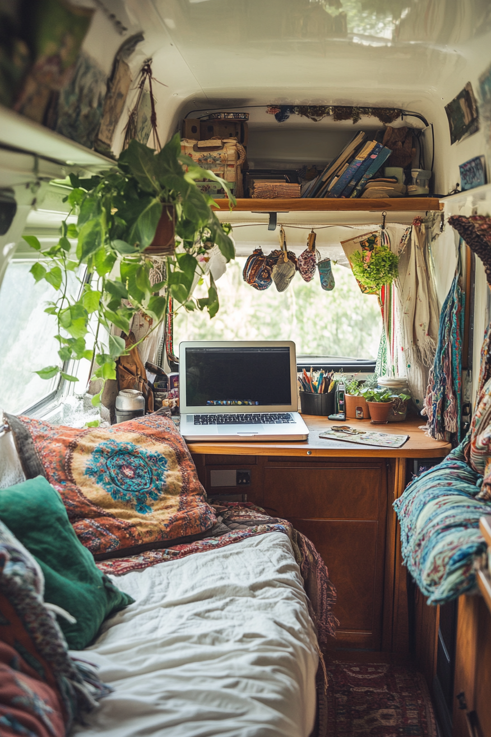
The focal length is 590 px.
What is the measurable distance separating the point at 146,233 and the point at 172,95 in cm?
125

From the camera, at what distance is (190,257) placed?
1757mm

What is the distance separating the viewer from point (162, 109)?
8.09ft

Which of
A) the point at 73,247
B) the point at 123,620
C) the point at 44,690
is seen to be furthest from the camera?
the point at 73,247

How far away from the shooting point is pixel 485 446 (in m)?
1.82

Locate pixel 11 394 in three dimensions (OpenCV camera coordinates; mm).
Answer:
(-886, 99, 2227)

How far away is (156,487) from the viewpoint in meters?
2.03

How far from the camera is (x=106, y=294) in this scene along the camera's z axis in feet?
6.22

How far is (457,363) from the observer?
233 centimetres

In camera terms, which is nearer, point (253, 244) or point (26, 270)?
point (26, 270)

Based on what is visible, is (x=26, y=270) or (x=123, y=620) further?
(x=26, y=270)

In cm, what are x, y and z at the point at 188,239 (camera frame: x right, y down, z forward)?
(-17, -38, 172)

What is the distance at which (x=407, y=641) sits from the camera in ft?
7.85

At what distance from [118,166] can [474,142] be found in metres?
1.40

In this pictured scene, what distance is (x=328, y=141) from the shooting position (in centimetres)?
285

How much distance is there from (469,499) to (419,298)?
3.81 feet

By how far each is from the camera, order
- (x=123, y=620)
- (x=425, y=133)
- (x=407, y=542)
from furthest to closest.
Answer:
(x=425, y=133)
(x=407, y=542)
(x=123, y=620)

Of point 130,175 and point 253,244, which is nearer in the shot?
point 130,175

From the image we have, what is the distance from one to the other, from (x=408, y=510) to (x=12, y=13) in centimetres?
170

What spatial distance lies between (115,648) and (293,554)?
798 millimetres

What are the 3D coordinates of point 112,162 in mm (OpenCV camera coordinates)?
(-397, -613, 1755)

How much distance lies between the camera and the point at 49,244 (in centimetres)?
197

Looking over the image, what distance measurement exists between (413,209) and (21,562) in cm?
210
